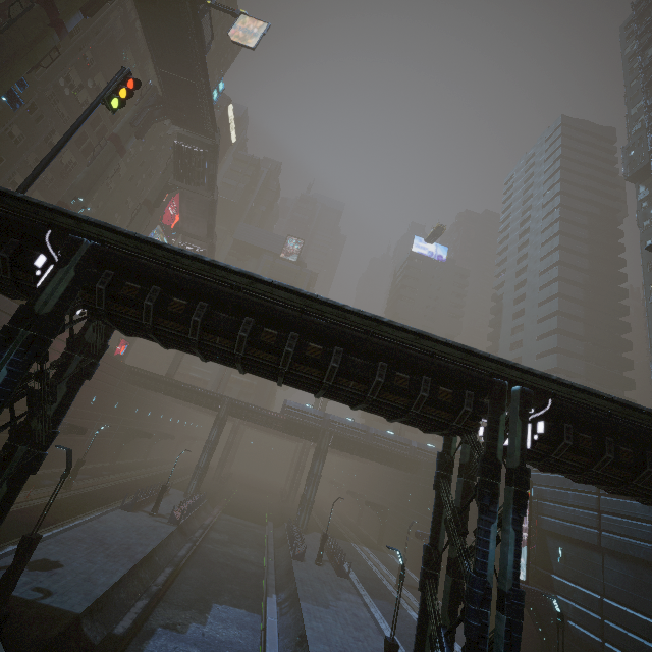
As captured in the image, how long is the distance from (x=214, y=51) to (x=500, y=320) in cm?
7030

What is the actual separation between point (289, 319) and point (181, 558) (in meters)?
22.5

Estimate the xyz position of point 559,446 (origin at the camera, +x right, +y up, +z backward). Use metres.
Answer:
(6.82, -3.52, -9.51)

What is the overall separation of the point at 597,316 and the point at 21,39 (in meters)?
68.6

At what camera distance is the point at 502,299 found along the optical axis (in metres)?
64.1

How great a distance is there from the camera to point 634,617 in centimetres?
1591

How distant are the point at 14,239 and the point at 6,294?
281 cm

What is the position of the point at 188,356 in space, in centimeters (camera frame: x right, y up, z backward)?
(-2919, -640, -6944)

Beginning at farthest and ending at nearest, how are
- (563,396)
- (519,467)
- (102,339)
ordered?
1. (102,339)
2. (563,396)
3. (519,467)

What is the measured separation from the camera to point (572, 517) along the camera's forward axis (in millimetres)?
20594

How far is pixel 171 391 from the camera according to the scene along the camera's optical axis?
134 feet

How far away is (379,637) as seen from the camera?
19.1 metres

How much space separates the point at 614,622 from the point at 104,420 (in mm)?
47200

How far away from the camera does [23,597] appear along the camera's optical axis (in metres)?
13.1

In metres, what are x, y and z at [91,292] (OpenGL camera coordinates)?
(-6.54, 0.92, -9.08)

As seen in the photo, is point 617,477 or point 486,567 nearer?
point 486,567

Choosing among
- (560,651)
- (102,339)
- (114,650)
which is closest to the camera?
(102,339)

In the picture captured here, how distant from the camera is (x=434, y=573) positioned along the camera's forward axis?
10.4 meters

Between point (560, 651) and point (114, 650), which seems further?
point (560, 651)

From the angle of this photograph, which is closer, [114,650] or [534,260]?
[114,650]

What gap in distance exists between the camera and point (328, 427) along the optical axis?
4203cm

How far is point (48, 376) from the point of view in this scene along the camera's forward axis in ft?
30.1

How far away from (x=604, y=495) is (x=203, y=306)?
2478cm
